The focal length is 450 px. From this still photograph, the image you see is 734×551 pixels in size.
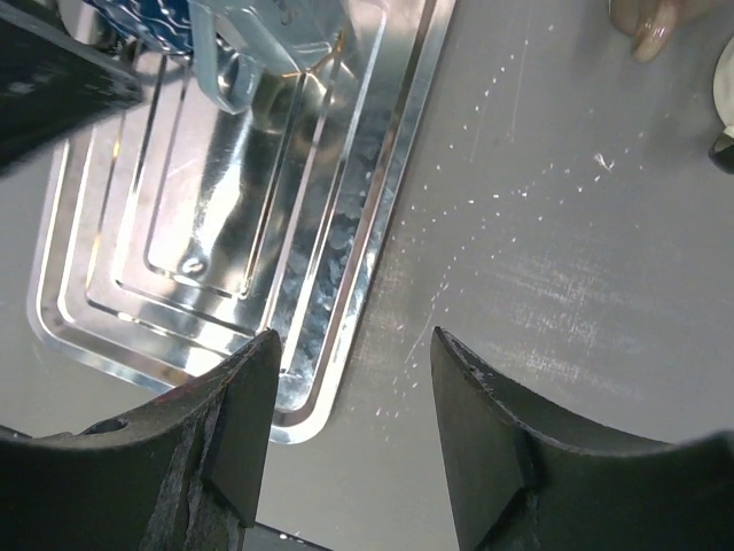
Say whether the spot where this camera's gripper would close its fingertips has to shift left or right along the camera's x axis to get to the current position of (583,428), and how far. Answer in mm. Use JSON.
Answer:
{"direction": "right", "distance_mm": 40}

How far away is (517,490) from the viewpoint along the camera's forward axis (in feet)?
0.23

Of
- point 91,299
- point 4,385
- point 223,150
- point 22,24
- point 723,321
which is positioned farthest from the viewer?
point 4,385

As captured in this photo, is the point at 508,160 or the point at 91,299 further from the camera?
the point at 91,299

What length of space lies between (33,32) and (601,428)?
20.1 centimetres

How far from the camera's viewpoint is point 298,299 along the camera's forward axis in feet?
1.04

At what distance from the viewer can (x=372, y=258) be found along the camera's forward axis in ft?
0.99

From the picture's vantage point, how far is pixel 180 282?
1.098 feet

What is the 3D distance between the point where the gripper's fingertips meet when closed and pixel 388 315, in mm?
159

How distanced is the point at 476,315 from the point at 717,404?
15.4 cm

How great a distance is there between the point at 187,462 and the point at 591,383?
0.28 m

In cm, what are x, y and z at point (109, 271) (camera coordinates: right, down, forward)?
(-19.9, -0.6, 34.5)

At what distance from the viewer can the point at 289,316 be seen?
12.59 inches

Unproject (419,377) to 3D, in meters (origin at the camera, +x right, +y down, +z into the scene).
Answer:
(0.036, 0.067, 0.307)

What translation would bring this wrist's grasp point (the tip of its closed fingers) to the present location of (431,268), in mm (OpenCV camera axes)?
(47, -28, 150)

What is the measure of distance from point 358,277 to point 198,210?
0.422 feet

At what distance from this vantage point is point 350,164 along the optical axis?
302 mm

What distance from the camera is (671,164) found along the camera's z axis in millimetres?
266

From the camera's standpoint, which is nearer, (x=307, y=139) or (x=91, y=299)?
(x=307, y=139)

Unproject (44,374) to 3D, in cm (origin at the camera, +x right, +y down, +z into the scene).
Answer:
(-26.7, 7.9, 36.7)

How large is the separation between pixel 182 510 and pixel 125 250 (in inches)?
12.66

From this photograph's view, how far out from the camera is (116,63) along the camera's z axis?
0.18 meters

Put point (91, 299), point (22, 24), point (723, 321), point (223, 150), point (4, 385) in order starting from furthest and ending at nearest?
point (4, 385)
point (91, 299)
point (223, 150)
point (723, 321)
point (22, 24)

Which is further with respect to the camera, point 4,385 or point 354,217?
point 4,385

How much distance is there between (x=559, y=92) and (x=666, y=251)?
0.12 metres

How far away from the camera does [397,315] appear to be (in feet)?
1.00

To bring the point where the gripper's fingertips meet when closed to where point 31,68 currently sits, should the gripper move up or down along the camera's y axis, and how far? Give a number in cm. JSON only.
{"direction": "up", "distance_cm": 9.3}
